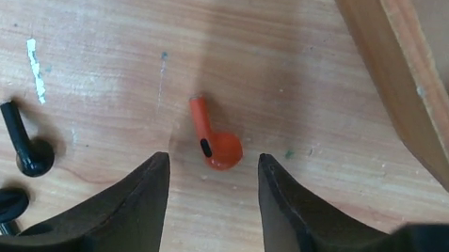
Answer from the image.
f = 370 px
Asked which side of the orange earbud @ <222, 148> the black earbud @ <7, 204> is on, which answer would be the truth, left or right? Left.
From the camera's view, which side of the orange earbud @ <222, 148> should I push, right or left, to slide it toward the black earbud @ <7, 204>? Right.
